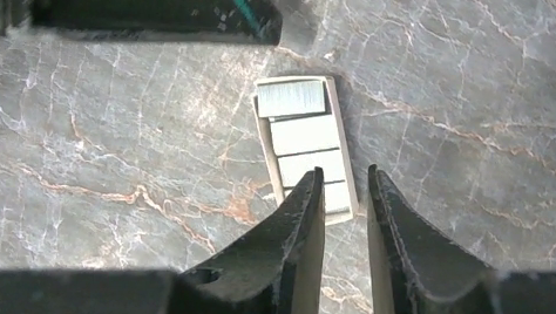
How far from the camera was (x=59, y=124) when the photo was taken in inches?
9.49

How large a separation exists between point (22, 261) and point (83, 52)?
4.22 inches

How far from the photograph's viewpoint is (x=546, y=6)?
0.567ft

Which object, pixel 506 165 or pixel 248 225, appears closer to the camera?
pixel 506 165

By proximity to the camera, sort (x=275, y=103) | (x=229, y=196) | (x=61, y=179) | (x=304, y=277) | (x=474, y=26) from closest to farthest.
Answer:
(x=304, y=277)
(x=474, y=26)
(x=275, y=103)
(x=229, y=196)
(x=61, y=179)

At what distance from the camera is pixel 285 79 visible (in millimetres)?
204

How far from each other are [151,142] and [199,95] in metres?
0.031

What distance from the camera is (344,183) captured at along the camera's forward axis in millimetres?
207

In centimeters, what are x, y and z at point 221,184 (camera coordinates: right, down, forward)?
(-2.3, 1.1, 22.6)

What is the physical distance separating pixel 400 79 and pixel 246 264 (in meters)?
0.132

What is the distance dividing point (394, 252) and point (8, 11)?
11.1 cm

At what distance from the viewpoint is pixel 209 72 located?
0.707 feet

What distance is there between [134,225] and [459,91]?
0.507ft

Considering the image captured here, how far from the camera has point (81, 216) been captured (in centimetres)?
24.9

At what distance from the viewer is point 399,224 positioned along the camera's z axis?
0.322 feet

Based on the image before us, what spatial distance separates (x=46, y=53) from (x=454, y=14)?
175 millimetres

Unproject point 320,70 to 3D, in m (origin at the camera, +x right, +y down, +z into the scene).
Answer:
(0.018, -0.035, 0.202)

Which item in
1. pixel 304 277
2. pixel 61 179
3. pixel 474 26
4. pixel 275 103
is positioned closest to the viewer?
pixel 304 277

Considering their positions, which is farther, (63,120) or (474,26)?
(63,120)

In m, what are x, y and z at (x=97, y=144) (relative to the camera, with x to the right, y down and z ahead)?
(-0.078, -0.006, 0.238)

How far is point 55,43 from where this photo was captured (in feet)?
0.765

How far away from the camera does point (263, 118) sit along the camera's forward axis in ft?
0.691

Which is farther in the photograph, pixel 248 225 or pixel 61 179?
pixel 61 179
